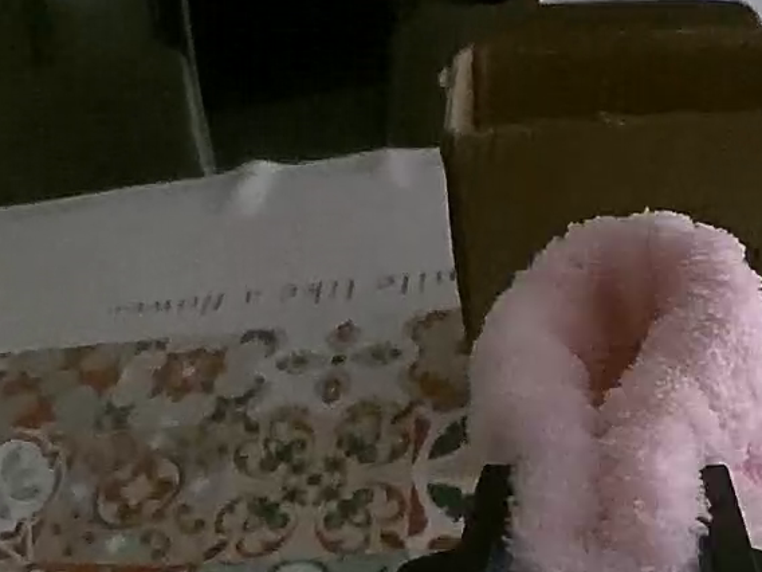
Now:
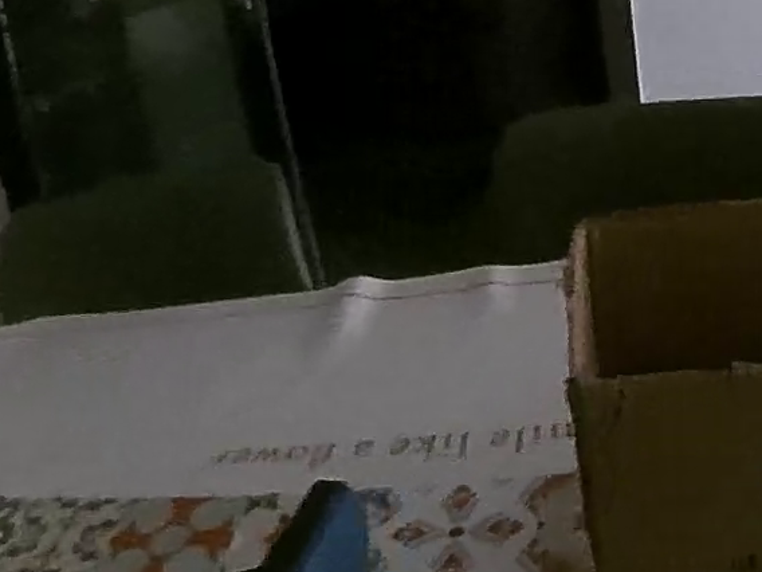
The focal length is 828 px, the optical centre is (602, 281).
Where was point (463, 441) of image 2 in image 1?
[350, 287]
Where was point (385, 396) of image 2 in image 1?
[276, 255]
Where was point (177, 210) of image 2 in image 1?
[84, 103]
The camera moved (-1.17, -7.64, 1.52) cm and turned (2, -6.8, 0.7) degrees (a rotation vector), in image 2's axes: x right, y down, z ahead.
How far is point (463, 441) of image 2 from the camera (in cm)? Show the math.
In image 1: (350, 287)
Lens distortion: too large to triangulate
Depth ≈ 50.5 cm
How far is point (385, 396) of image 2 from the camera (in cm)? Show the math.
In image 1: (276, 255)
Lens distortion: too large to triangulate
Depth ≈ 56.0 cm
